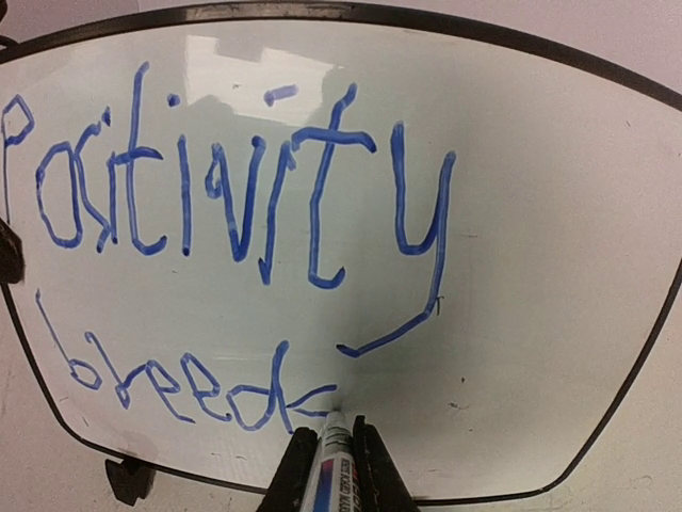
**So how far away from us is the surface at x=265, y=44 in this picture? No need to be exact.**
9 cm

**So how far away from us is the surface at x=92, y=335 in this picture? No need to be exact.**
14 cm

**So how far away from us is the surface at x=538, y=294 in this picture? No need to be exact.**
12 cm

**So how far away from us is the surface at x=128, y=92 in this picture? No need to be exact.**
10 cm

